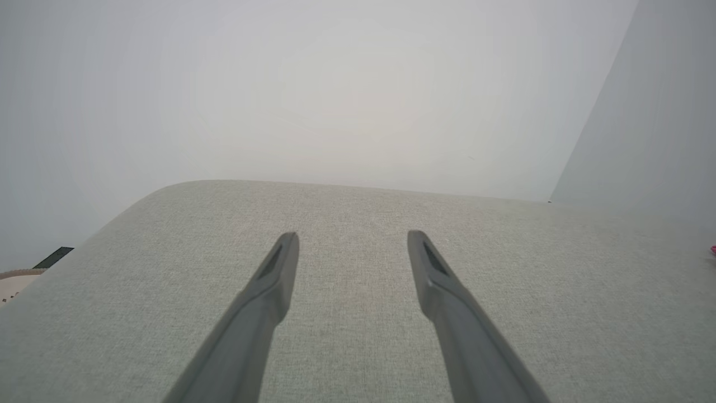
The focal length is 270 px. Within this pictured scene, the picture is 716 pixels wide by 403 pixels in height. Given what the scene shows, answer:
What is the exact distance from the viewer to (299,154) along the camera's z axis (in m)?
0.652

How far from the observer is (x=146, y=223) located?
35.2 centimetres

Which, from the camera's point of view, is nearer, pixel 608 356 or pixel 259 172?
pixel 608 356

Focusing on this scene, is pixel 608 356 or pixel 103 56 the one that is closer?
pixel 608 356

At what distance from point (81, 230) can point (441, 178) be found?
996mm

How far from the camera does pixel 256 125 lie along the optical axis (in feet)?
2.024

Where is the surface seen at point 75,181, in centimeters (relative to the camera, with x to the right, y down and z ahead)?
(-72.1, -8.3, 66.2)

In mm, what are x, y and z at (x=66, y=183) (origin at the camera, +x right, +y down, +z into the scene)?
(-751, -77, 664)

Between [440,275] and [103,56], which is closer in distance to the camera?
[440,275]

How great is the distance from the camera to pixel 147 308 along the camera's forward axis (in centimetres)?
23.2

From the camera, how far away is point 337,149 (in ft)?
2.131

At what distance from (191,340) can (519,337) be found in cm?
27.1

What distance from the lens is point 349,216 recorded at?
1.233 feet

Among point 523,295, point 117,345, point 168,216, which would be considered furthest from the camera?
point 168,216

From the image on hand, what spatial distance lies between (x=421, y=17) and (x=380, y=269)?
51.6 cm

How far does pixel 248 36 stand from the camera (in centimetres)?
53.2

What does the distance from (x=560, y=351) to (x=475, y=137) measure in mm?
530

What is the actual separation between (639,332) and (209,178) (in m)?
0.790

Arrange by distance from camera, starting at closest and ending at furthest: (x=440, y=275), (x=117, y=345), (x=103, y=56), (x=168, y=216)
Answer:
(x=440, y=275) → (x=117, y=345) → (x=168, y=216) → (x=103, y=56)

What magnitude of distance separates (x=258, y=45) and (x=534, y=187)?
74.0cm

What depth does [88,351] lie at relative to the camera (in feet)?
0.647

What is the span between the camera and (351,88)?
58.8 centimetres

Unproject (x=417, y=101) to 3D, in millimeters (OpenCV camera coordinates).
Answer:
(130, -250, 605)
